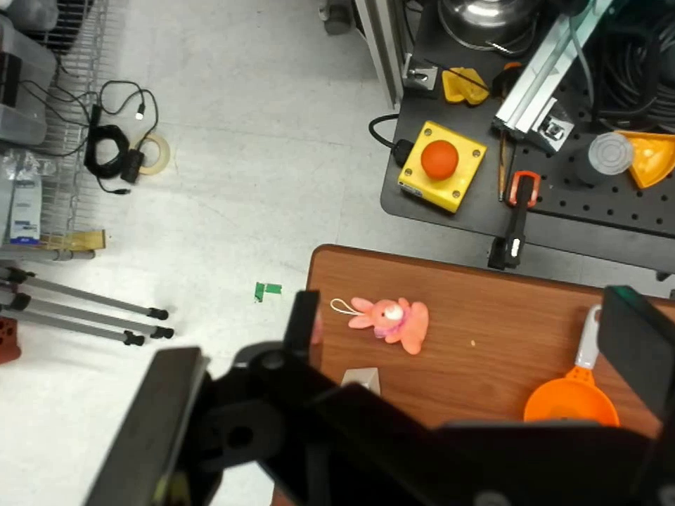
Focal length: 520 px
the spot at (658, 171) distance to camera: 53 cm
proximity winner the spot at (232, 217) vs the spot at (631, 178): The spot at (631, 178)
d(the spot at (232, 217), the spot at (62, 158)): 48 cm
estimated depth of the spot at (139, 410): 10 cm
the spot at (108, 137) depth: 149 cm
